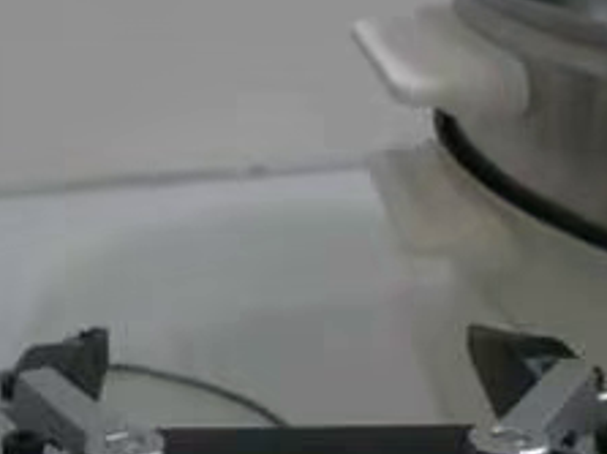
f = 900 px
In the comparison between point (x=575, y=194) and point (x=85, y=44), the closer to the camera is point (x=575, y=194).
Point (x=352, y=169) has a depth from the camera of 0.70 m.
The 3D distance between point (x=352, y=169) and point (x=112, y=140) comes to 0.19 m.
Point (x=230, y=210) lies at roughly 0.65 m from the camera.
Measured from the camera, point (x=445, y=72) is 0.31 m away.
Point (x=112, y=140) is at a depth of 0.66 m.
